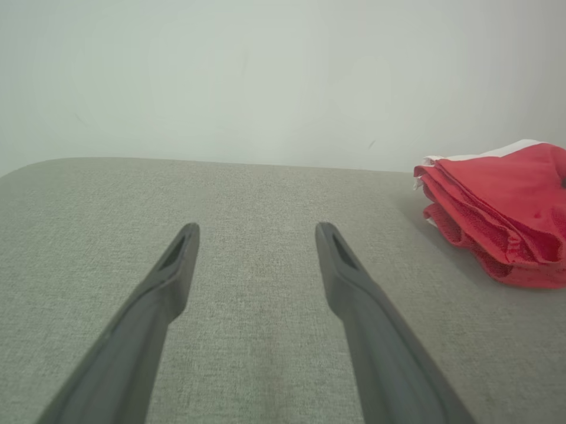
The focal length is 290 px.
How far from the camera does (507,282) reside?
0.253 m

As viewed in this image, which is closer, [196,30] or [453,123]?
[196,30]

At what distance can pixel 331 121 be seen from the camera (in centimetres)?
58.9

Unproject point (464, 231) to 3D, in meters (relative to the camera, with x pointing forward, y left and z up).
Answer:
(0.271, -0.164, -0.018)

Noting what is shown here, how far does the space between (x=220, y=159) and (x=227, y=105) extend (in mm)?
110

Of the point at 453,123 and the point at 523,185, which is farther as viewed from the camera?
the point at 453,123

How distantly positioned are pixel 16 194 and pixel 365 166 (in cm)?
60.7

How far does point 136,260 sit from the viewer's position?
226mm

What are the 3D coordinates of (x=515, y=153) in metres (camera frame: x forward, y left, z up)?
(0.329, -0.251, 0.064)

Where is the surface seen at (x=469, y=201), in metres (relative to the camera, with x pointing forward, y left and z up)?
(0.279, -0.172, 0.009)

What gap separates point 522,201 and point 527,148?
0.092 meters

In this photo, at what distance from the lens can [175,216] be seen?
0.927 ft

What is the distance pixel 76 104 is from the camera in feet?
1.676

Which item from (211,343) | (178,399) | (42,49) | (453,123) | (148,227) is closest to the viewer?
(178,399)

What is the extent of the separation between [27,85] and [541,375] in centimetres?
79.3

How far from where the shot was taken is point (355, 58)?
1.768 ft

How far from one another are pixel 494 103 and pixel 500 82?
3.9 centimetres

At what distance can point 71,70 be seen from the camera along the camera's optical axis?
19.04 inches

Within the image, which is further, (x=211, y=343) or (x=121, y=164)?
(x=121, y=164)

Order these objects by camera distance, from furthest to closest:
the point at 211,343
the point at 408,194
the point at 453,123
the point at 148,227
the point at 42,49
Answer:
the point at 453,123
the point at 42,49
the point at 408,194
the point at 148,227
the point at 211,343

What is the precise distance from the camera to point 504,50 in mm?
561

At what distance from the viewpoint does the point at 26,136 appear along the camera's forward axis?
52.4cm

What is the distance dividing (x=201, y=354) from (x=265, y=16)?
528mm
